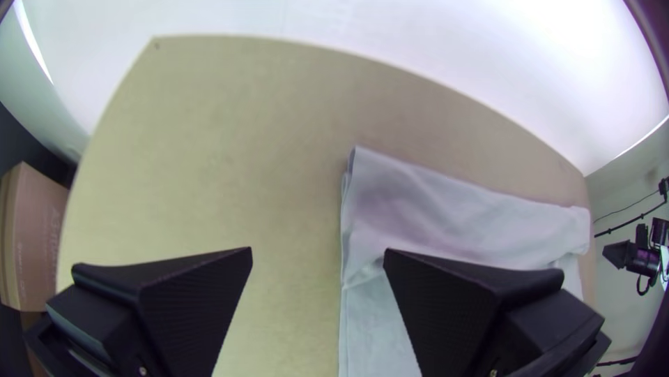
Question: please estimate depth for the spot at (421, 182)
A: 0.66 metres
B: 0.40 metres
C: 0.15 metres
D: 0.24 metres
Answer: D

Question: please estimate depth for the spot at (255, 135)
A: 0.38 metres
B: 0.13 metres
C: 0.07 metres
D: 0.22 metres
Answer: D

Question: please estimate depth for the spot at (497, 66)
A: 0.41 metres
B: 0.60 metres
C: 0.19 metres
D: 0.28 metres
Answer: D

